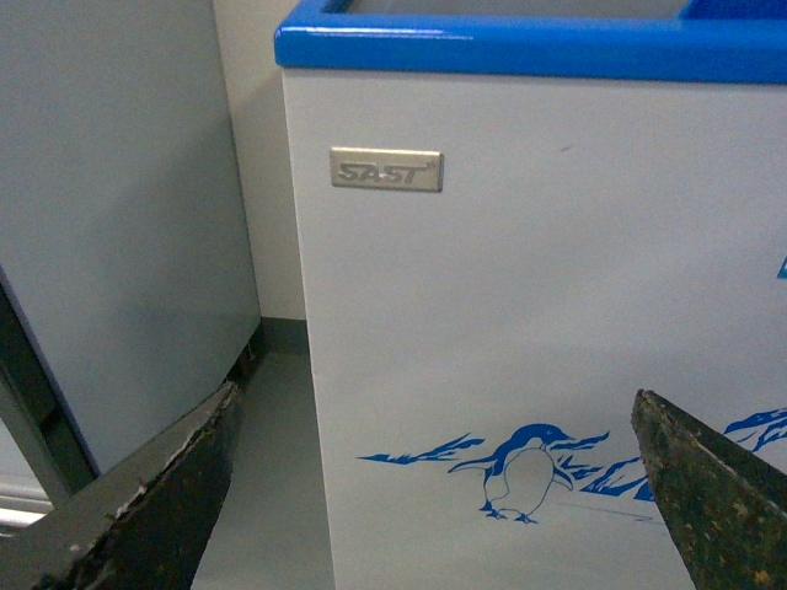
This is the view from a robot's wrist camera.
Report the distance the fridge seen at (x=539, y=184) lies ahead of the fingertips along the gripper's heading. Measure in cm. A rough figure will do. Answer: 22 centimeters
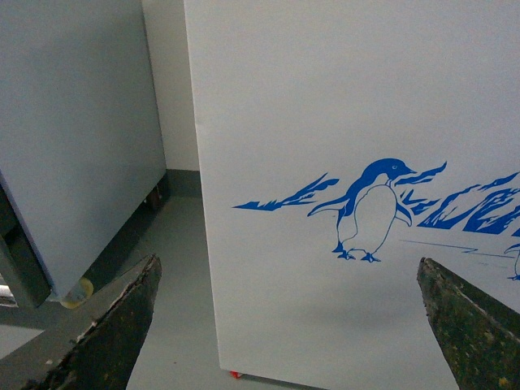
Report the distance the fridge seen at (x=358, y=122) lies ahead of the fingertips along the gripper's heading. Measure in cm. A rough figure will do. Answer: 22 centimeters
